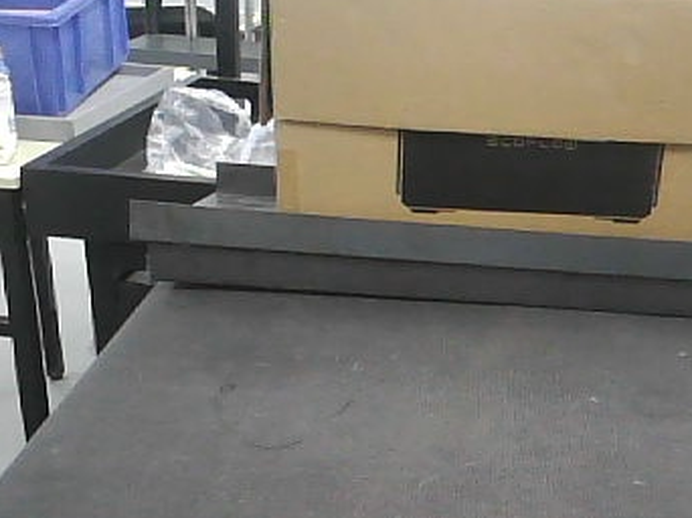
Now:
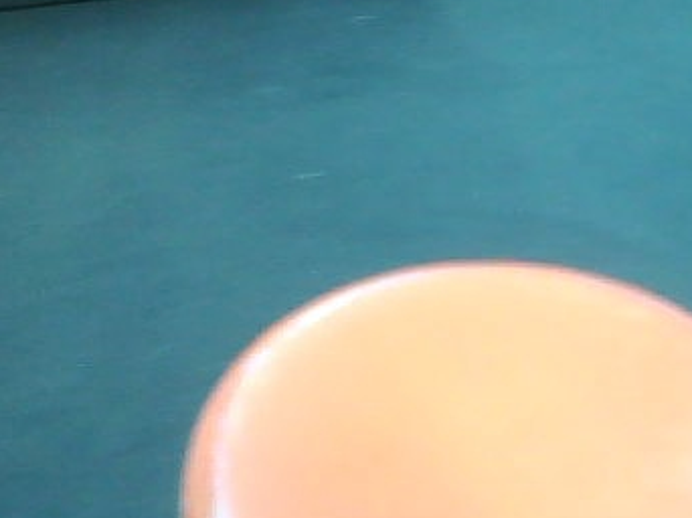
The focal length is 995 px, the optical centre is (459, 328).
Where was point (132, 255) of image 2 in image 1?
out of view
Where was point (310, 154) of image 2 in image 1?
[633, 462]
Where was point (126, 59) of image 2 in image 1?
[466, 353]
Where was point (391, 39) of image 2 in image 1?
out of view
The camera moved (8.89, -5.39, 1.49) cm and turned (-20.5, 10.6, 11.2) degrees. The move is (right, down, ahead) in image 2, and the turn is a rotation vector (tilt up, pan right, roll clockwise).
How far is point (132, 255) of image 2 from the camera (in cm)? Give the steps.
In image 1: out of view, so can't triangulate
Estimated depth ~ 62.6 cm
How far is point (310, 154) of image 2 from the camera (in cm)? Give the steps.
In image 1: (633, 462)
Lens distortion: small
Corrected for the turn = (633, 462) rotated by (20.5, -10.6, -11.2) degrees = (435, 85)
Disparity in x = 435 - 310 = 125 px
Pixels from centre = 435 - 459 = -24 px
Depth = (focal length * move right - pixels from centre * move ahead) / disparity = (995 * 8.89 - (-24) * 1.49) / 125 = (8845.55 - (-35.76)) / 125 = 8881.31 / 125 = 71.1 cm
